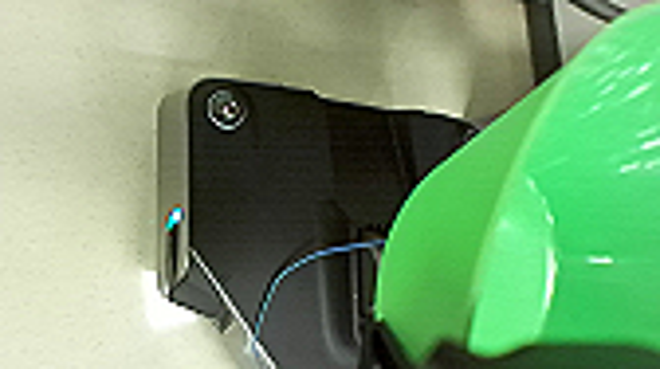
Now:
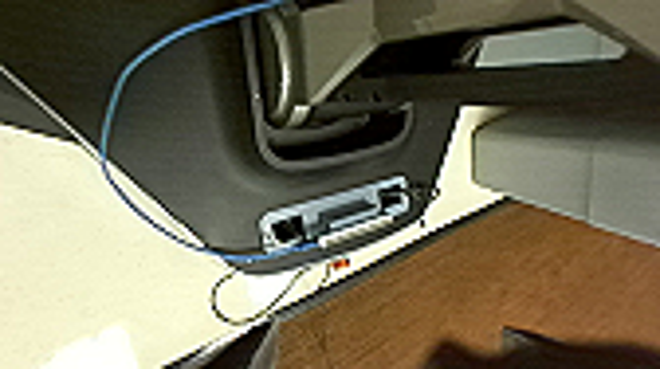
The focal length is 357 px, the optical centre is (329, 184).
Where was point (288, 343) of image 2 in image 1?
out of view
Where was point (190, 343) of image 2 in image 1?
out of view
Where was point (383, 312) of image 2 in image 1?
out of view
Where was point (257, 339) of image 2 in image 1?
on the gripper
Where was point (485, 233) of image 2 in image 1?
out of view
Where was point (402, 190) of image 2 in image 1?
out of view
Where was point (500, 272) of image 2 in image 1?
out of view
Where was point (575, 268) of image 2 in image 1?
out of view
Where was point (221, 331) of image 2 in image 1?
out of view
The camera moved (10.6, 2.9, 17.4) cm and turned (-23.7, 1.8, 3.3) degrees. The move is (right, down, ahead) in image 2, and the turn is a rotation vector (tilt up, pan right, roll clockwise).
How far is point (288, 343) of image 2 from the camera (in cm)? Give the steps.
Same point in image 1: out of view, so can't triangulate
Estimated depth: about 88.3 cm
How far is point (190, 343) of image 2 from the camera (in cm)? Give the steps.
Same point in image 1: out of view, so can't triangulate
Estimated depth: about 75.4 cm
